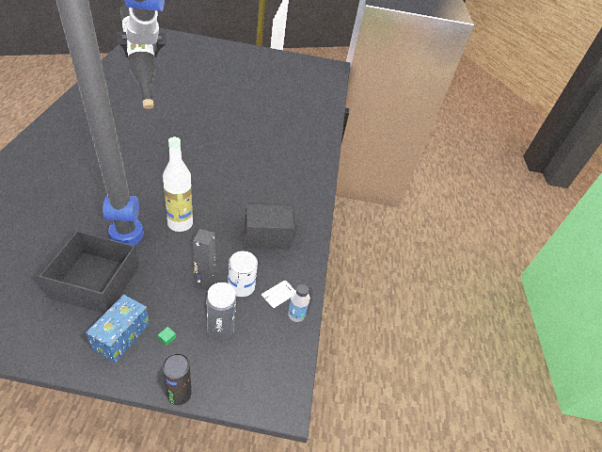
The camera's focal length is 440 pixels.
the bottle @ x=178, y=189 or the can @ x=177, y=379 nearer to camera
can

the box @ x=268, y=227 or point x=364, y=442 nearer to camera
box @ x=268, y=227

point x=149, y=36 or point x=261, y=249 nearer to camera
point x=149, y=36

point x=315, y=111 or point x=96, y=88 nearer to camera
point x=96, y=88

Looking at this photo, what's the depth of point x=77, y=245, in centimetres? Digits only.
115.0

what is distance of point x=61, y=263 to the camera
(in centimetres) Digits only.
109.5

